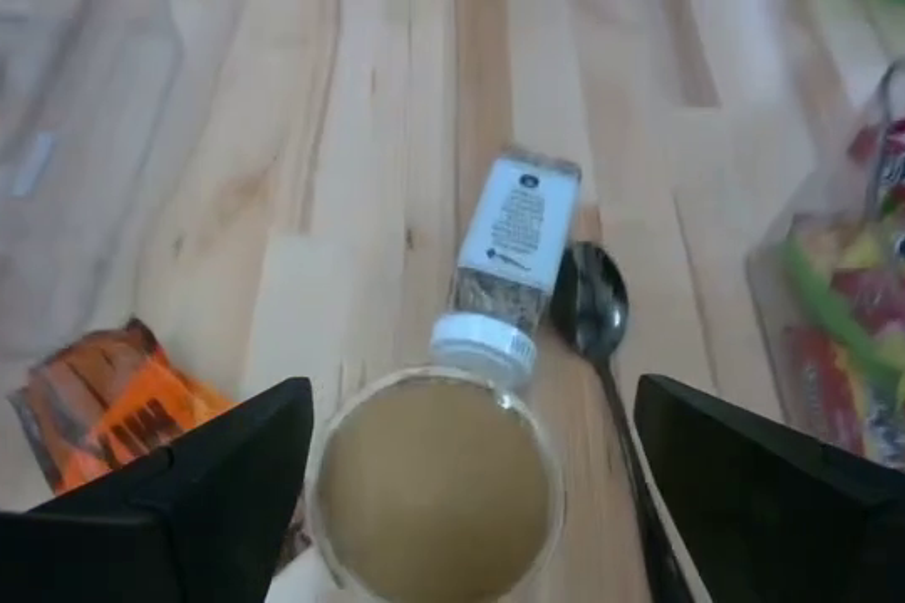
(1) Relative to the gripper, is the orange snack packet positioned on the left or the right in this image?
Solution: Left.
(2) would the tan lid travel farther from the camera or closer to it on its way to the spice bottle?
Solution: Farther.
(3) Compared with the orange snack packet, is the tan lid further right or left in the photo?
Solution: Right.
